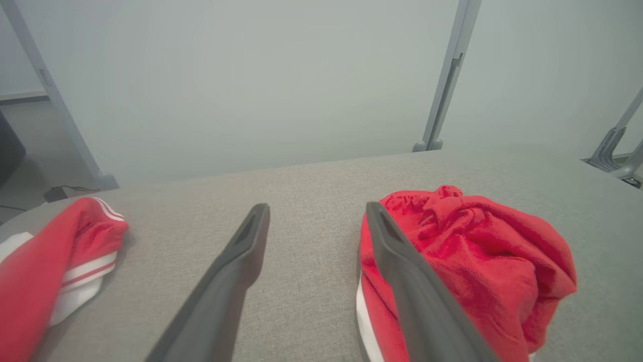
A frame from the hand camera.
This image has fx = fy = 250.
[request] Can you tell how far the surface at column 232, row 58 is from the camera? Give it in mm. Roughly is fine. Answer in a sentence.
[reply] From the lens, the surface at column 232, row 58 is about 567 mm away.
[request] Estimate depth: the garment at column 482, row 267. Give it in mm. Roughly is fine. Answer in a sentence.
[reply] Along the camera's viewing axis, the garment at column 482, row 267 is 154 mm out.
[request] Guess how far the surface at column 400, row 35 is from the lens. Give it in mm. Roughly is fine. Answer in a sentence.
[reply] The estimated depth of the surface at column 400, row 35 from the camera is 626 mm.
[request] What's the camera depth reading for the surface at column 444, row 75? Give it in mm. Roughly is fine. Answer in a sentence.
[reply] The camera sees the surface at column 444, row 75 at a depth of 724 mm.
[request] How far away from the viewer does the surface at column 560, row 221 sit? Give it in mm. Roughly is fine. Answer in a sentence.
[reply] Judging by eye, the surface at column 560, row 221 is 319 mm from the camera.
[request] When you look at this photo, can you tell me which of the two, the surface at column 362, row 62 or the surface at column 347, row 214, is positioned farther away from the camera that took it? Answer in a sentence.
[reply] Comparing the surface at column 347, row 214 and the surface at column 362, row 62, the more distant object is the surface at column 362, row 62.
